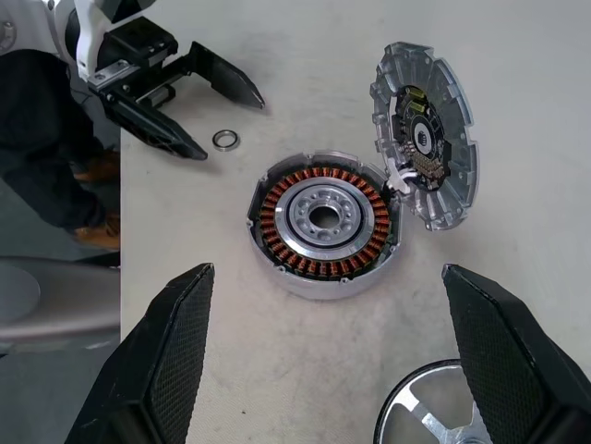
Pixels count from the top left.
Prompt: From the camera's viewpoint, is the spot at (514, 388) closer in than the spot at (239, 413)?
Response: yes

Prompt: From the camera's point of view, is the spot at (315, 48) or the spot at (518, 363) farther away?
Response: the spot at (315, 48)

Prompt: Is it more than 10 centimeters from the camera to the spot at (382, 151)?
Response: yes

Prompt: Let me know the depth of the spot at (290, 280). Give it in centimeters. Round it.
Response: roughly 17 centimeters

Prompt: What is the Euclidean distance between the spot at (249, 420) and the spot at (382, 151) in centimeters? Round it.
Response: roughly 15 centimeters

Prompt: Next, the distance between the spot at (514, 388) and the spot at (290, 280). Give it in centimeters. Round it.
Response: roughly 11 centimeters

